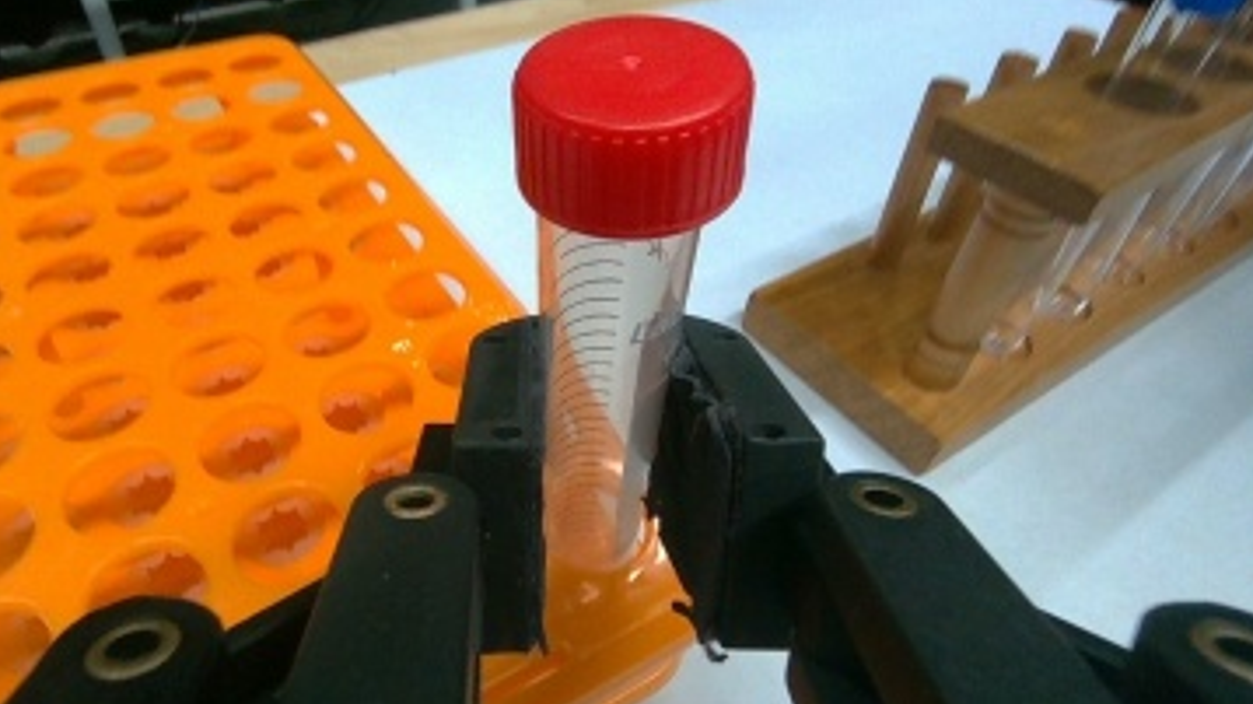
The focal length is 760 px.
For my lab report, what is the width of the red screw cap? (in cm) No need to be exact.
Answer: 2 centimeters
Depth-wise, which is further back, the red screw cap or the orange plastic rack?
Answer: the orange plastic rack
